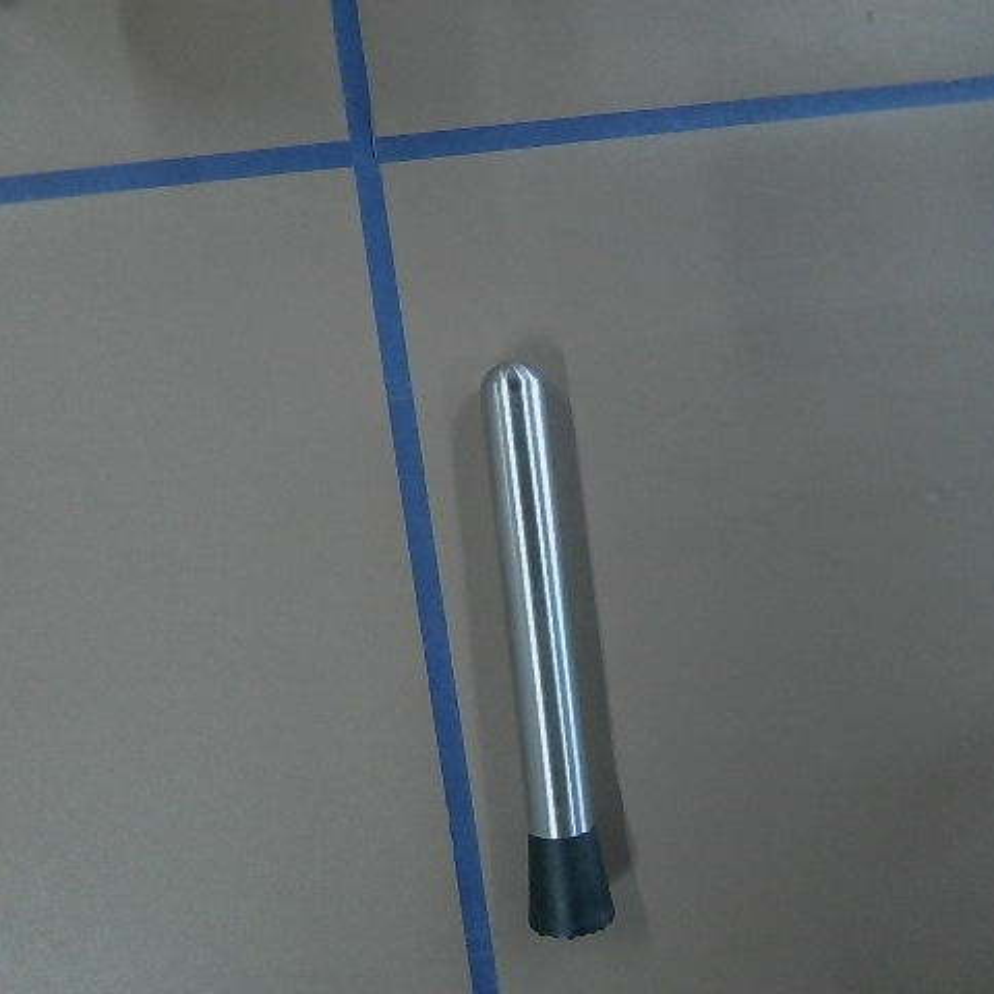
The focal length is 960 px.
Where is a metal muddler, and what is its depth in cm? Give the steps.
Pixel: (572, 905)
Edges: (500, 366), (574, 937)
Size in the image = √((574 - 500)² + (937 - 366)²) = 576 px
Actual size ≈ 21.0 cm
Depth = focal length × actual size / size in the image = 960 × 21.0 / 576 = 35.0 cm
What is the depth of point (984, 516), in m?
0.388
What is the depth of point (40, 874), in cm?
35.2
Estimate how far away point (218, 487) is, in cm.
35.7
